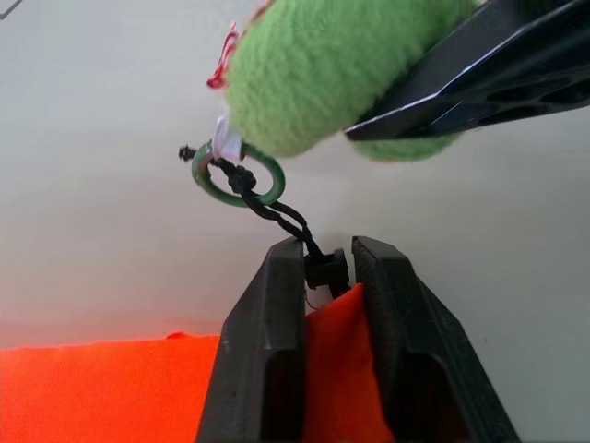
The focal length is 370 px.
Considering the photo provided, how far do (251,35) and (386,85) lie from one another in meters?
0.03

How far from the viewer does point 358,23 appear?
0.06 m

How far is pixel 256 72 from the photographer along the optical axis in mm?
65

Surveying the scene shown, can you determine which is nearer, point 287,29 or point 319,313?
point 287,29

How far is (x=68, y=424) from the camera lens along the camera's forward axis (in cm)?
7.9

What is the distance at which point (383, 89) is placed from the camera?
67mm

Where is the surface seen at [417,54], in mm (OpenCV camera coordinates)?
(22, -30, 64)

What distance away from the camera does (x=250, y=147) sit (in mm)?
77

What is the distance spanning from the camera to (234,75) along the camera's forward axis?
67 mm

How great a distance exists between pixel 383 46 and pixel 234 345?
0.189 feet

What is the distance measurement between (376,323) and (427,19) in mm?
55

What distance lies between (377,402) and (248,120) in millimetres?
58

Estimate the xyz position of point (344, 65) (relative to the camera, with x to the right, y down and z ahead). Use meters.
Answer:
(0.009, -0.028, 0.063)

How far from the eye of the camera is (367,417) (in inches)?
2.72

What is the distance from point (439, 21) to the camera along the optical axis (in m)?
0.06

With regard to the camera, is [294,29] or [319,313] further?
[319,313]
